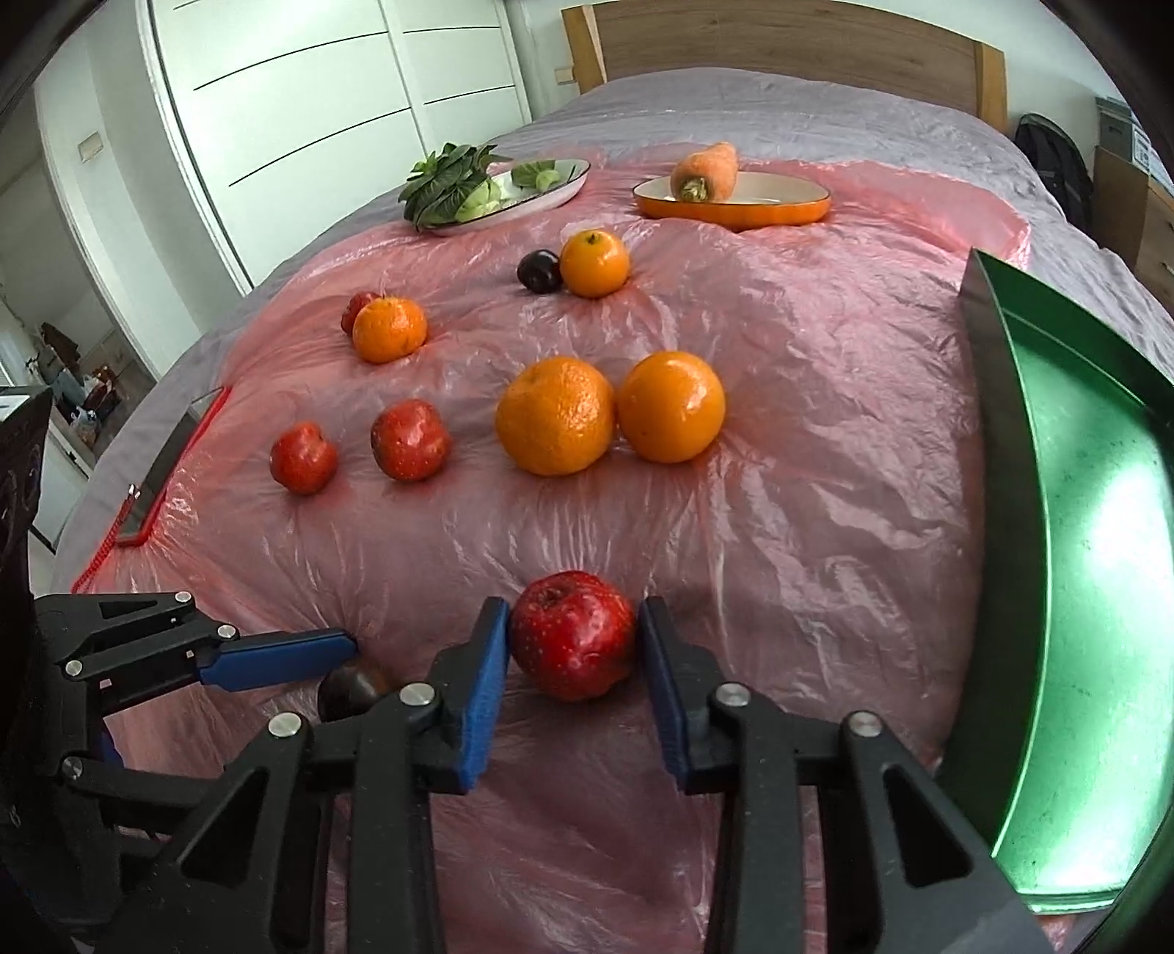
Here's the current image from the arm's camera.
Input: Would the red apple seen at column 572, row 632 go between two walls 64 mm apart? Answer yes or no.
Output: Yes.
Input: Does the carrot seen at column 706, row 172 or the plum seen at column 351, row 690 sit farther from the camera?
Output: The carrot.
